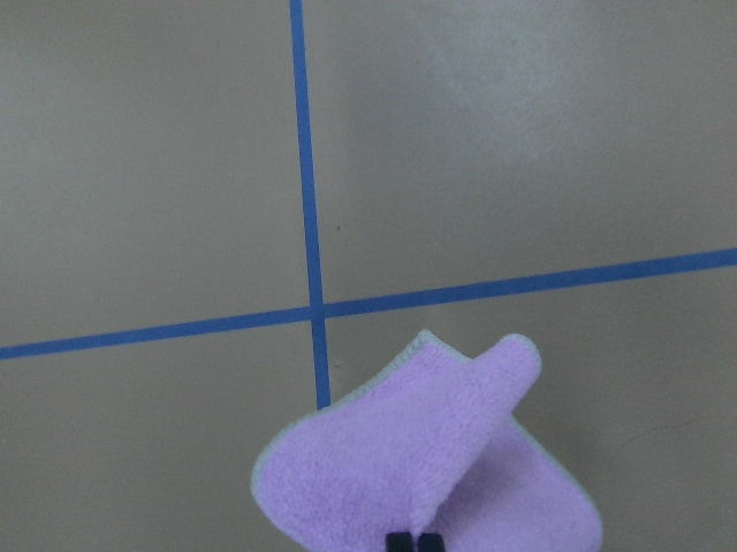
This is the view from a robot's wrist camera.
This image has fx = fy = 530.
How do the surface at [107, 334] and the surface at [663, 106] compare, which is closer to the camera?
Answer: surface at [663, 106]
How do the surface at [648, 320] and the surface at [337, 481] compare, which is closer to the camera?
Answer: surface at [337, 481]
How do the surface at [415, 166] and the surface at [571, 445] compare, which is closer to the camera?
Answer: surface at [571, 445]
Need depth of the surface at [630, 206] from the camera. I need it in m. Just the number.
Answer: 0.330
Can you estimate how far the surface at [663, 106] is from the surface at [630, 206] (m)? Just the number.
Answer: 0.067
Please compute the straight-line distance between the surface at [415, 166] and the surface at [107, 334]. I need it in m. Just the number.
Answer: 0.269
